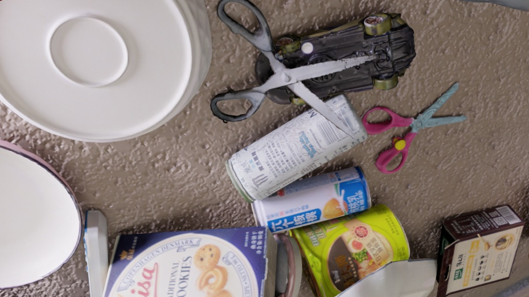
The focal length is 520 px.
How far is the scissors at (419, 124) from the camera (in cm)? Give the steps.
Edge pixels: (362, 118), (457, 89)
Actual span across the view: about 11.4 cm
Span in pixels = sqrt((457 - 362)^2 + (118 - 89)^2) = 99 px
Depth = focal length * actual span / span in pixels = 520 * 11.4 / 99 = 59.9 cm
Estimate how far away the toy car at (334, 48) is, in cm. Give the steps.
Edge pixels: (255, 73), (415, 45)
Actual span across the view: about 15.9 cm
Span in pixels = sqrt((415 - 255)^2 + (73 - 45)^2) = 162 px
Depth = focal length * actual span / span in pixels = 520 * 15.9 / 162 = 51.0 cm
